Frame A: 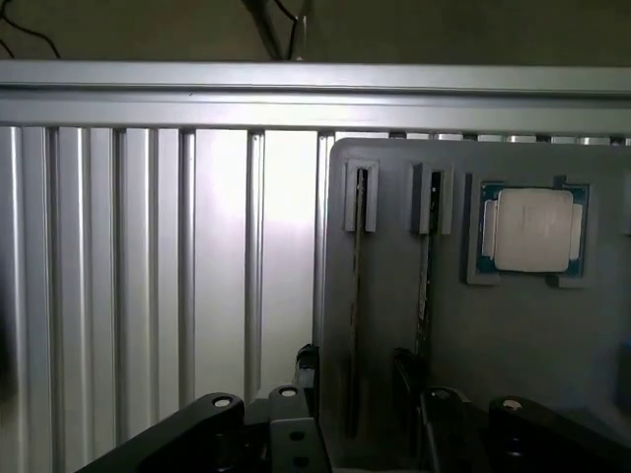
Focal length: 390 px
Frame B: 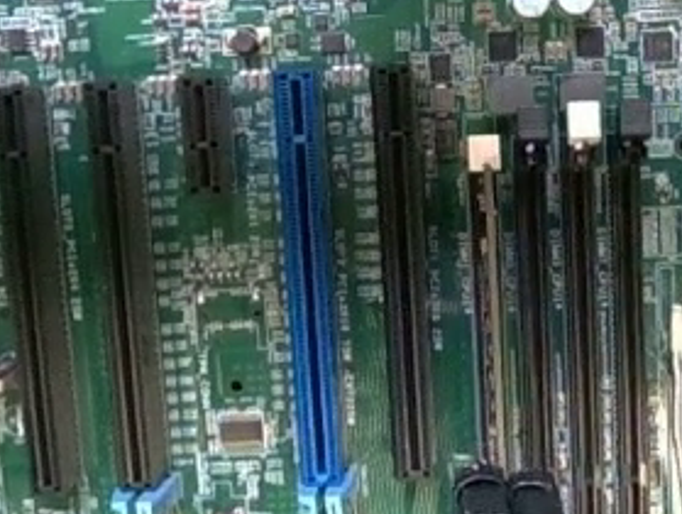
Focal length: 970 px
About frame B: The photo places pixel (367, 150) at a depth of 21.2 centimeters.
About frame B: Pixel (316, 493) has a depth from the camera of 21.1 centimeters.
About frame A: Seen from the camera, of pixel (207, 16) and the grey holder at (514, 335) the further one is pixel (207, 16).
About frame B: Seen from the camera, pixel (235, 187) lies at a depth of 21.5 centimeters.
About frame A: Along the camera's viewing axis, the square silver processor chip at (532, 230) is 19.3 centimeters out.
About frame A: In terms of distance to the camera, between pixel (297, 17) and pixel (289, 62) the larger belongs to pixel (297, 17).
